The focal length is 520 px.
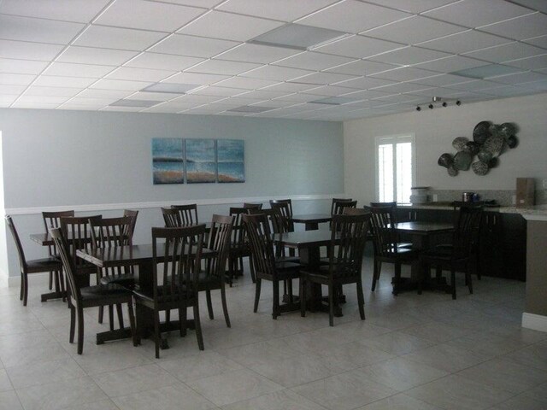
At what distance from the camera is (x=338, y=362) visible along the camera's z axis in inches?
147

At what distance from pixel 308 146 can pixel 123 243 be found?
4.99 metres

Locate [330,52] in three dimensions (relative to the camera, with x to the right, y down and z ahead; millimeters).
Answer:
(497, -1335, 4516)

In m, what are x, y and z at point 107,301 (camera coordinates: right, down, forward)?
(-1.30, 0.75, 4.03)

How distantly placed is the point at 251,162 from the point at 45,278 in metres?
3.77

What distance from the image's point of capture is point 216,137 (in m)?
8.61

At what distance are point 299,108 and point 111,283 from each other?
15.0 feet

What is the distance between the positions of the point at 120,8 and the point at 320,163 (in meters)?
6.82

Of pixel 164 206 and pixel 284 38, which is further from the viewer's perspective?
pixel 164 206

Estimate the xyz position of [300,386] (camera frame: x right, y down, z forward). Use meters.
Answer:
(0.17, 1.17, 3.33)

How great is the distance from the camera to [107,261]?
152 inches

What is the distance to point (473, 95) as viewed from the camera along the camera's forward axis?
703 centimetres

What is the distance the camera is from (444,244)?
679 centimetres

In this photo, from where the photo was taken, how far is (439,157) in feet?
26.9

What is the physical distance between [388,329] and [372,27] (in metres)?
2.53

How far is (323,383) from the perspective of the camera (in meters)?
3.36

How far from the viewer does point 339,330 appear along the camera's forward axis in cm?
452

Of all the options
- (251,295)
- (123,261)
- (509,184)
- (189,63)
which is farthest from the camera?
(509,184)

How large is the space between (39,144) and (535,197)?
269 inches

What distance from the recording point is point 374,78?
5711mm

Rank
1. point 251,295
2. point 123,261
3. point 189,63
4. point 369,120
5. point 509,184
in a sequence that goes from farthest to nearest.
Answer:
point 369,120 > point 509,184 > point 251,295 > point 189,63 > point 123,261

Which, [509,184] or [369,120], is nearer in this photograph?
[509,184]

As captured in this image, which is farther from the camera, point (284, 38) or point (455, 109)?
point (455, 109)
